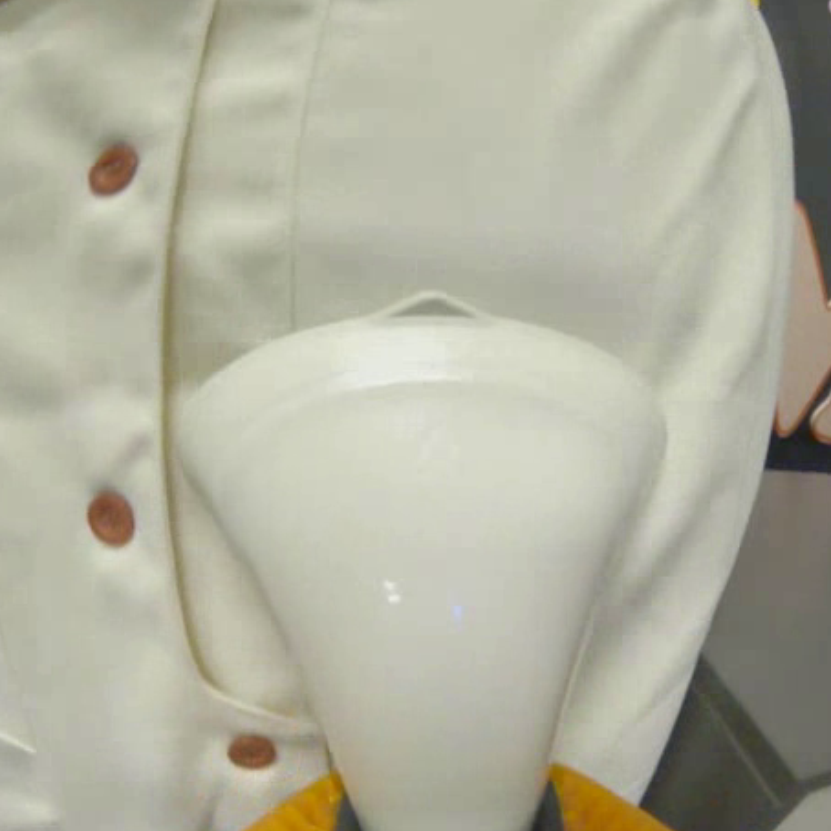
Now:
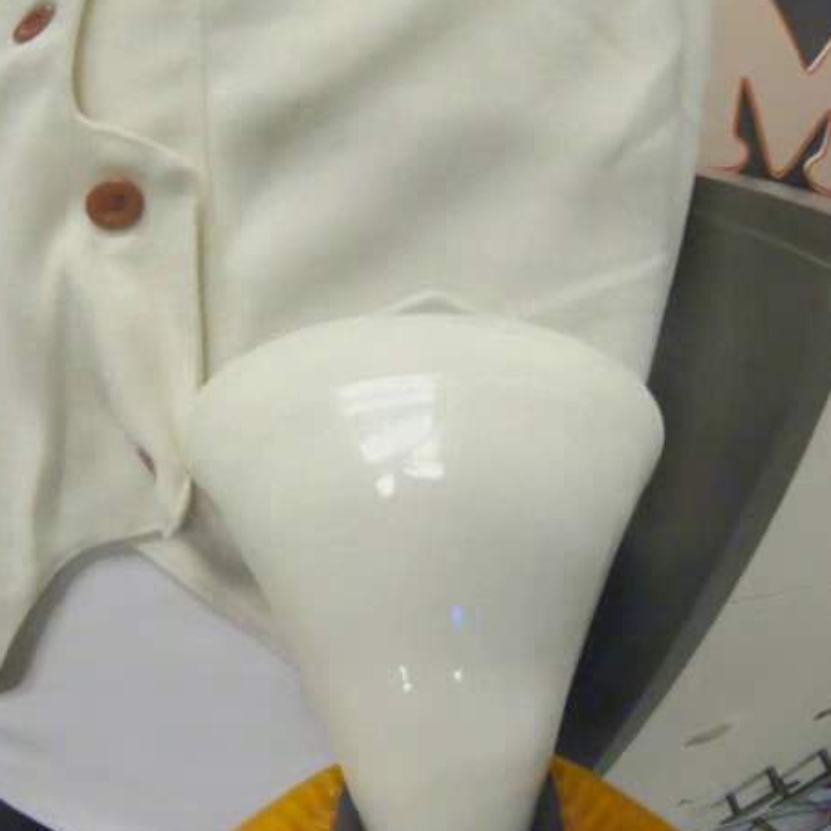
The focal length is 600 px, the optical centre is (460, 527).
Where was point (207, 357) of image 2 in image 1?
hidden
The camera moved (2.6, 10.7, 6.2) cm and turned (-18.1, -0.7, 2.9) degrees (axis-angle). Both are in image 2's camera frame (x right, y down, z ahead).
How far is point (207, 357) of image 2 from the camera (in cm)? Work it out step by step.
Match in image 1: hidden, so can't triangulate
Depth by eye ≈ 16.4 cm
